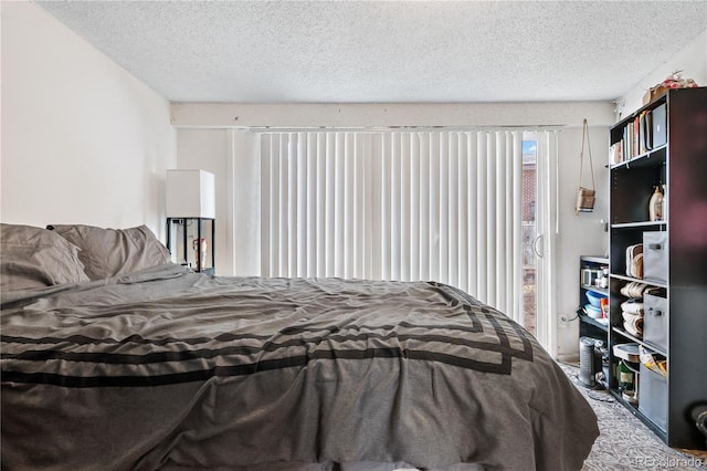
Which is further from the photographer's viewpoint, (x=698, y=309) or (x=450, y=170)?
(x=450, y=170)

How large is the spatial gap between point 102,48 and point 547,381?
3.15 m

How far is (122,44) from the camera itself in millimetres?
2426

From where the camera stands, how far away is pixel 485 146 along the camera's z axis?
11.5ft

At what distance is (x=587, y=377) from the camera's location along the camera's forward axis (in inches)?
115

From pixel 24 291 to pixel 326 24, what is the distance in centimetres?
199

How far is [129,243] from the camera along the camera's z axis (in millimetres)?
2170

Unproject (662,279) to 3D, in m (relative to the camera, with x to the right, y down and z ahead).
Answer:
(1.75, 0.25, 2.07)

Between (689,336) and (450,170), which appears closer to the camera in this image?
(689,336)

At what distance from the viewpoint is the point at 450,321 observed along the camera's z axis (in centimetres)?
127

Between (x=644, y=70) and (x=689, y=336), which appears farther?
(x=644, y=70)

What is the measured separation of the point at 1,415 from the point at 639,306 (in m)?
3.06

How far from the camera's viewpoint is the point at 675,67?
8.39 feet

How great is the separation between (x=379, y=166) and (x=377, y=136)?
0.95 feet

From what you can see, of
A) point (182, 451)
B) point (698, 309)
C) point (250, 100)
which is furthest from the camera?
point (250, 100)

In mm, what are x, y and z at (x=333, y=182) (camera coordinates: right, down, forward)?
(-200, -513, 3572)

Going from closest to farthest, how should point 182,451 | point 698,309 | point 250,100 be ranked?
point 182,451 < point 698,309 < point 250,100

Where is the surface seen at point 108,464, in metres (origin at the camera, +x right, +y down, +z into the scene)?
(-0.64, 0.60, 0.95)

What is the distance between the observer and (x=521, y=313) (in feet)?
11.4

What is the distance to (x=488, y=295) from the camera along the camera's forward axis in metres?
3.49

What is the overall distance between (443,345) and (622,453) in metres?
1.72

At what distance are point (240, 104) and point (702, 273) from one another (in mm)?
3631

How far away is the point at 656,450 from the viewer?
6.49 ft
